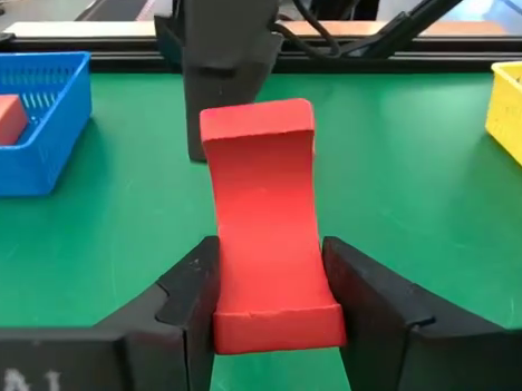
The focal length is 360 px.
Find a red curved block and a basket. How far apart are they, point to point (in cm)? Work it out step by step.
Red curved block: pixel (277, 314), depth ~ 8.5 cm
Basket: pixel (15, 170), depth ~ 25.0 cm
Gap in the image plane ~ 17.0 cm
Depth gap = 25.0 - 8.5 = 16.5 cm
Distance = sqrt(gap in the image plane**2 + depth gap**2) = sqrt(17.0**2 + 16.5**2) = 23.7 cm
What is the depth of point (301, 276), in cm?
9.2
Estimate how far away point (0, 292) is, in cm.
21.9
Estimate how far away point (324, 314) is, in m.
0.08
